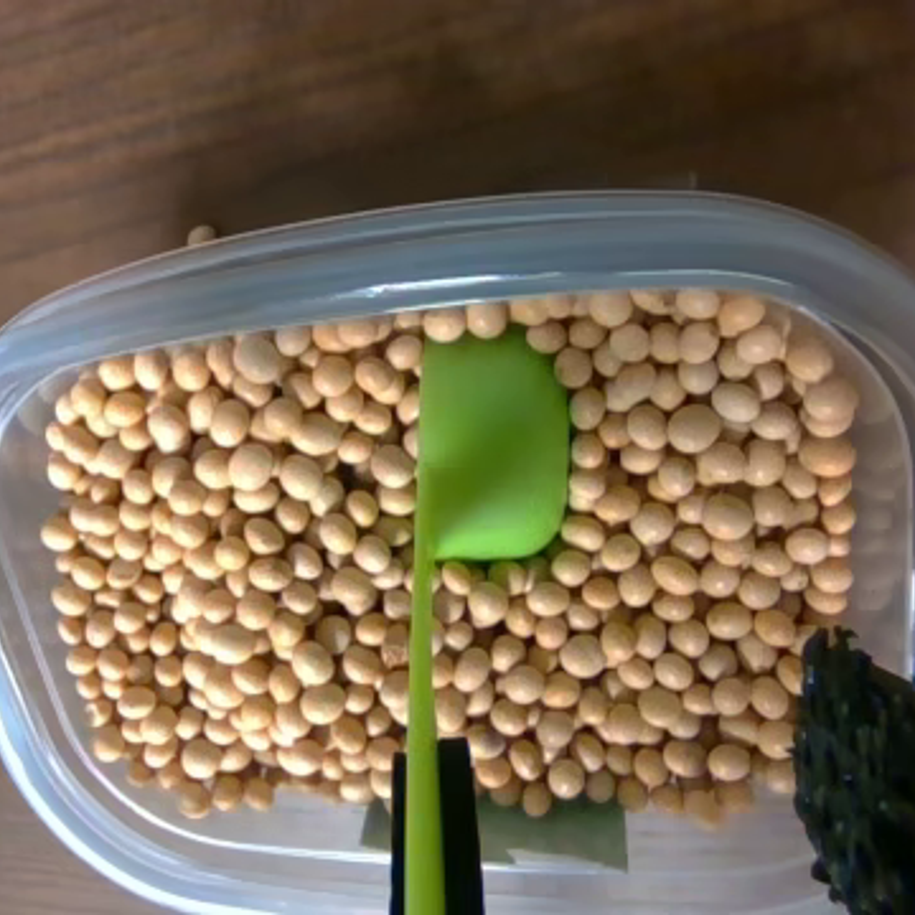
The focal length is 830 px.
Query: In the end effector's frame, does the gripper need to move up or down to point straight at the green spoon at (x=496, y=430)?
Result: up
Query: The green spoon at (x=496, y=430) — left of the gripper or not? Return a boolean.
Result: false
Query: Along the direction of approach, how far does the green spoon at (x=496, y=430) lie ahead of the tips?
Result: 1.9 inches
